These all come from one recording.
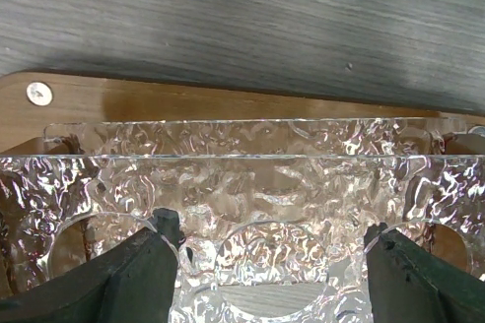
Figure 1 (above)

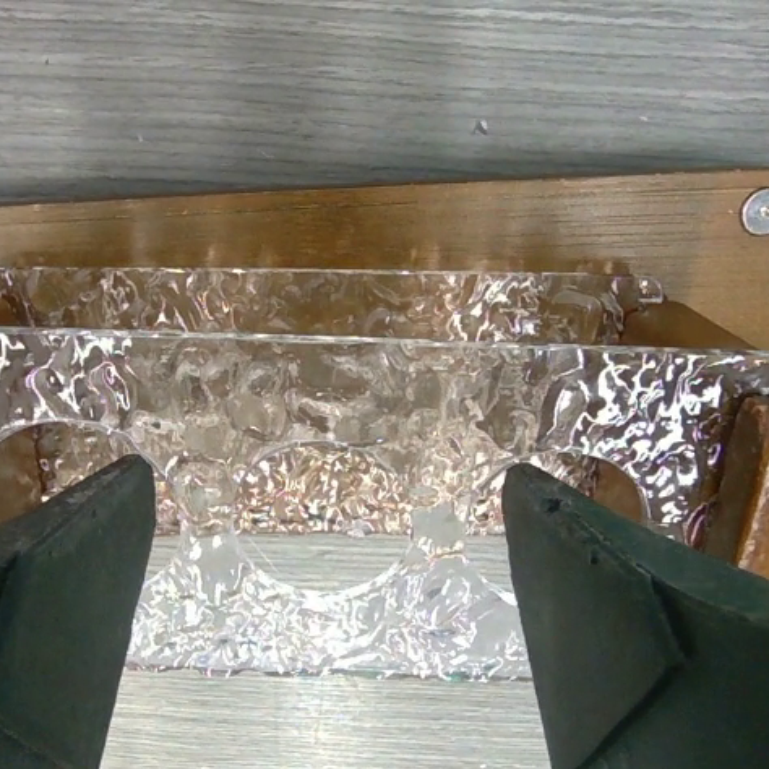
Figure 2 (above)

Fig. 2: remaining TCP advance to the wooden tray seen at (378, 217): 3 inches
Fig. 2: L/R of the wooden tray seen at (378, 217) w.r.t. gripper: right
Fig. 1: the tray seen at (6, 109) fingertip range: 6 inches
